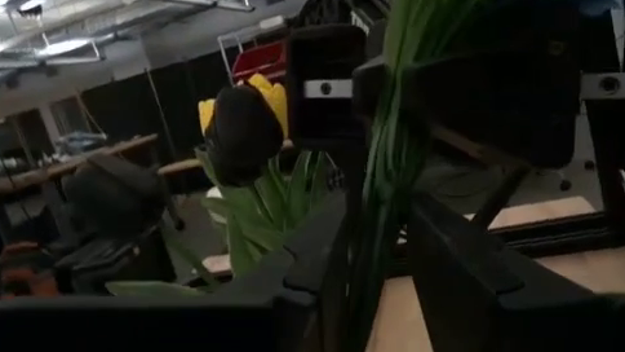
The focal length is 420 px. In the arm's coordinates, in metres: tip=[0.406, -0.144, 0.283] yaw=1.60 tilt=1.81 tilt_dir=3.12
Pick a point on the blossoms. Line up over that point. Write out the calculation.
Blossoms: at (399, 48)
Spot straight below the gripper: (386, 212)
Gap right in the picture ~ 0.014 m
Gap up in the picture ~ 0.015 m
Picture right, in the arm's axes = (cos(yaw), sin(yaw)) = (cos(1.60), sin(1.60)) = (-0.029, 1.000)
Picture up, in the arm's axes = (-sin(yaw), cos(yaw)) = (-1.000, -0.029)
Move = gap right * picture right + gap up * picture up = 0.014 * (-0.029, 1.000) + 0.015 * (-1.000, -0.029) = (-0.015, 0.014) m
Target = tip + move = (0.406, -0.144) + (-0.015, 0.014) = (0.391, -0.130) m
Length of the move = sqrt((-0.015)**2 + 0.014**2) = 0.021 m
Already lined up (within 0.02 m)? 0.021 >= 0.02, so no
